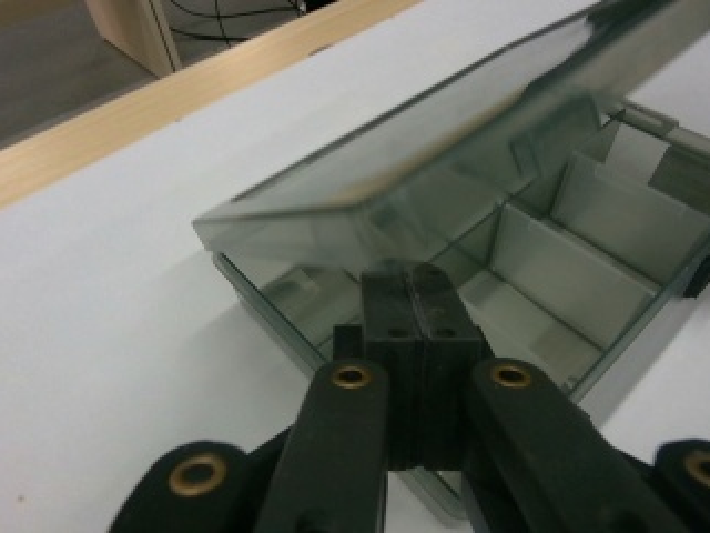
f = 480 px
Answer this for the image: the surface at 413,363 closer to the camera than the compartment box at pixel 558,276? (Y/N) Y.
What's the depth to the surface at 38,309? Use a full sentence. The depth of the surface at 38,309 is 8.8 inches.
Quick one: depth of the surface at 251,192? Use a full sentence. The depth of the surface at 251,192 is 10.2 inches.
